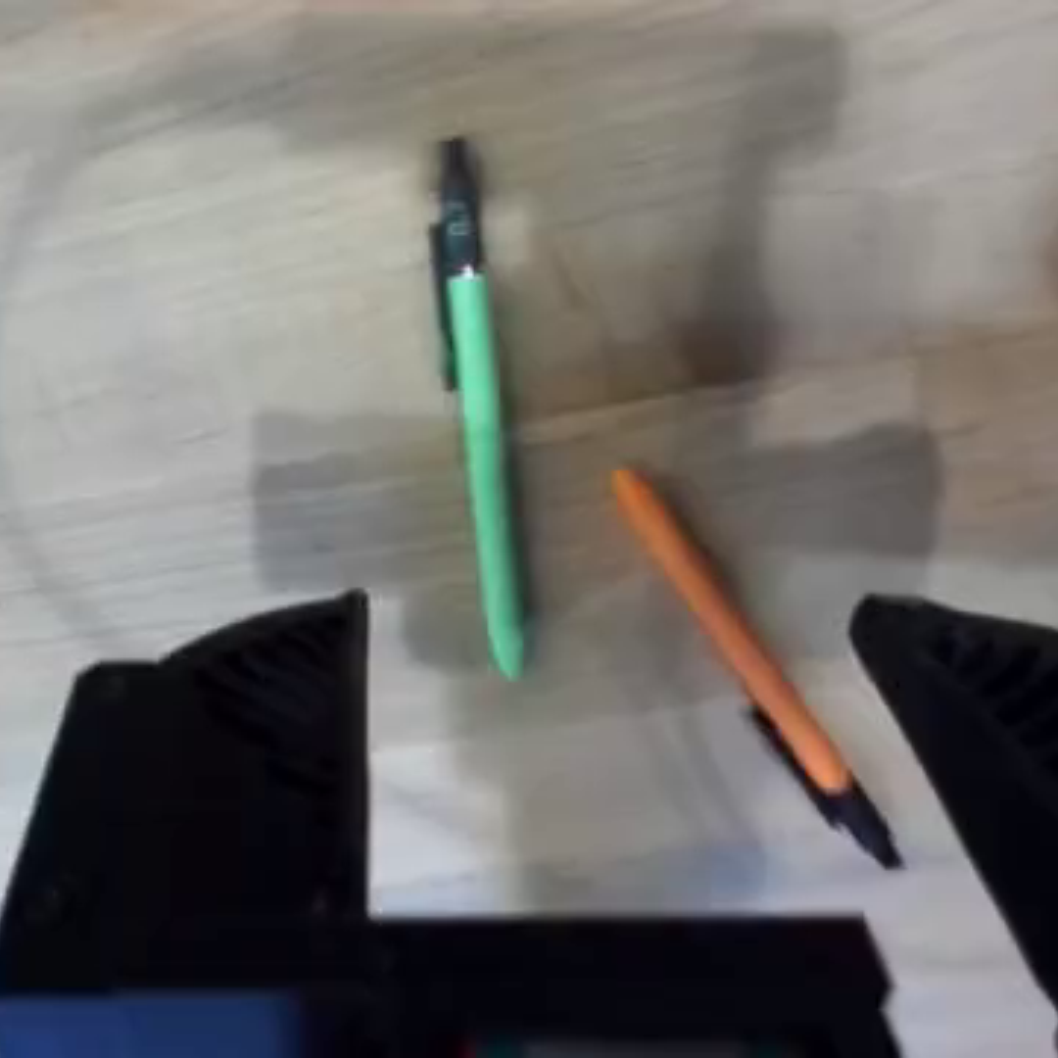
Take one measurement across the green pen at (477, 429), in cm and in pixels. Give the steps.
Real span ≈ 14.6 cm
Edges: (446, 143), (504, 674)
Span in the image = sqrt((504 - 446)^2 + (674 - 143)^2) = 534 px
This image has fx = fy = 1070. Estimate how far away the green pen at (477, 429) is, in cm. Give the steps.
Depth = focal length * real span / span in the image = 1070 * 14.6 / 534 = 29.3 cm
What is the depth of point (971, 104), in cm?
26.8
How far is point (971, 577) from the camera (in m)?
0.299
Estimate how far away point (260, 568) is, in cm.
31.1
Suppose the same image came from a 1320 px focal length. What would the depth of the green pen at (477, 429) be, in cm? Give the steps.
Depth = focal length * real span / span in the image = 1320 * 14.6 / 534 = 36.1 cm
